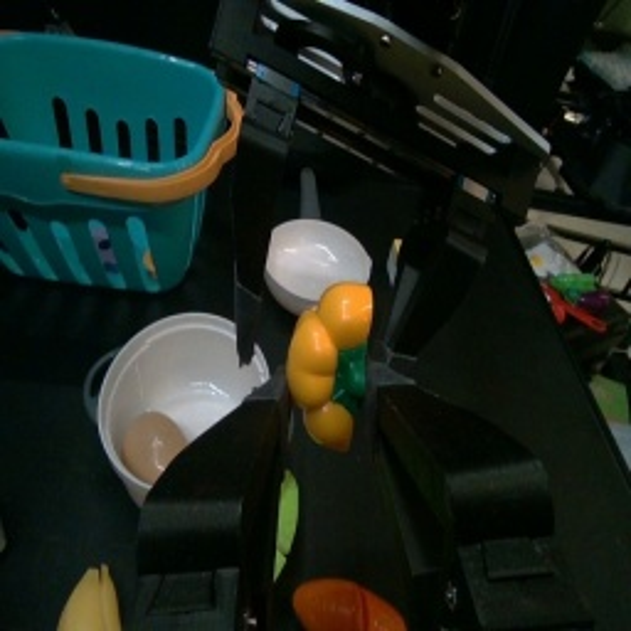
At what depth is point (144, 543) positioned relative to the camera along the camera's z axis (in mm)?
68

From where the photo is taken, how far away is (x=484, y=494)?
2.82 inches

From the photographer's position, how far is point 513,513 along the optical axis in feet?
0.23

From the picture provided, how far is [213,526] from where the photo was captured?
6.9cm

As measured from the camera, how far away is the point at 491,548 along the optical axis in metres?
0.07
